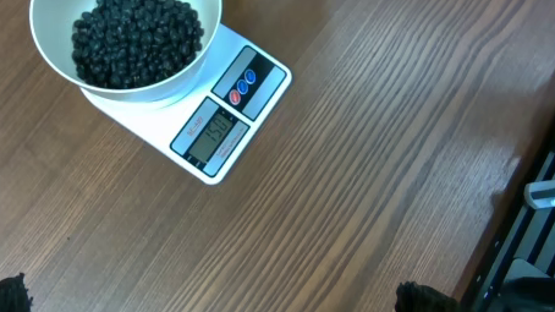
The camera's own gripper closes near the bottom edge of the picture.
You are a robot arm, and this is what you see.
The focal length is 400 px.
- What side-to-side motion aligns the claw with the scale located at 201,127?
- 2.3 cm left
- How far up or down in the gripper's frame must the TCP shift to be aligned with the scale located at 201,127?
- 7.5 cm down
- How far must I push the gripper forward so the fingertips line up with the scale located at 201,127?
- about 30.7 cm
